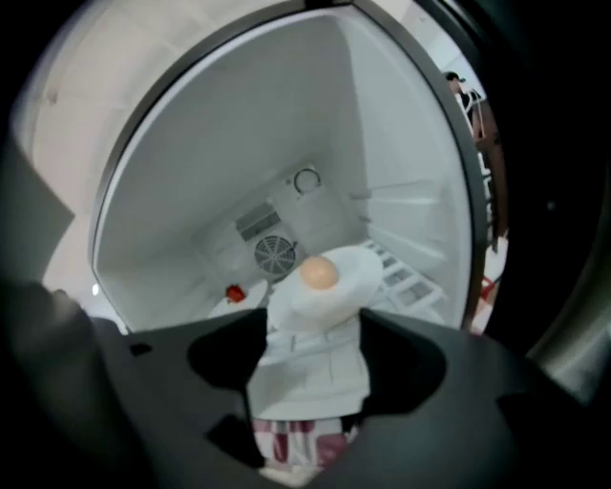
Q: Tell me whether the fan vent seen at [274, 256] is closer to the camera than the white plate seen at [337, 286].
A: No.
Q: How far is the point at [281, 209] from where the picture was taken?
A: Approximately 0.257 m.
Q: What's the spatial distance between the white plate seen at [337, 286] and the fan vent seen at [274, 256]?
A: Approximately 0.150 m.
